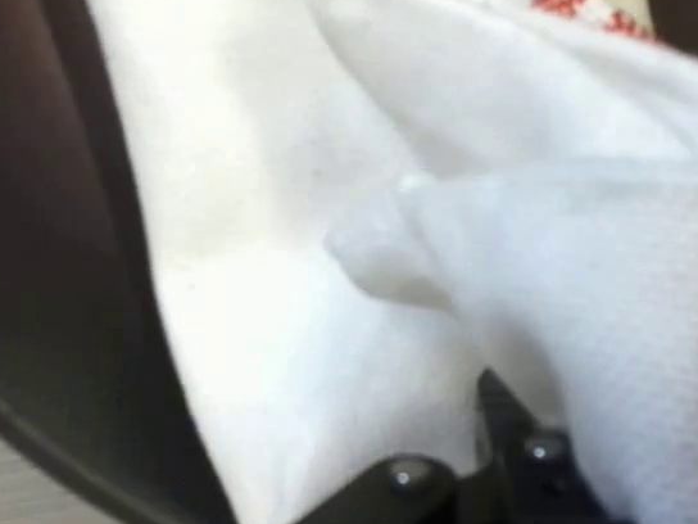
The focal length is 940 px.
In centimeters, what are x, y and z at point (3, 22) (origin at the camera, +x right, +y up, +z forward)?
(-7.3, 5.1, 20.9)

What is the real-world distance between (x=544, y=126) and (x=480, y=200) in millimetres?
14

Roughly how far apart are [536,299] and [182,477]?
108 millimetres

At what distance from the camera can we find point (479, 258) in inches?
4.87

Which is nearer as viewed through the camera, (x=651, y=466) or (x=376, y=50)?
(x=651, y=466)

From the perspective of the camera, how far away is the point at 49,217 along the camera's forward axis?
0.220 m

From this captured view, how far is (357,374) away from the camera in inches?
6.39

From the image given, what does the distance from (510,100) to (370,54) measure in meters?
0.026

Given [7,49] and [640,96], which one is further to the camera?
[7,49]

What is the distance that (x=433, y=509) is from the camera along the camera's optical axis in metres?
0.111

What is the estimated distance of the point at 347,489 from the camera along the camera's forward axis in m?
0.116

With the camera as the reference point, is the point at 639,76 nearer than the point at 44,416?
Yes

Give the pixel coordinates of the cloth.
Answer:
(257, 135)

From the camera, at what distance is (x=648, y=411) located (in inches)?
4.17

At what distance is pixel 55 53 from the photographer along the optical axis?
214mm

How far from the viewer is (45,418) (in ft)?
0.635

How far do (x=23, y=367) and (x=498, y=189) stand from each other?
0.393 ft

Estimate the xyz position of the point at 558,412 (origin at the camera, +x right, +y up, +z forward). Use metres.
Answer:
(0.029, -0.021, 0.127)
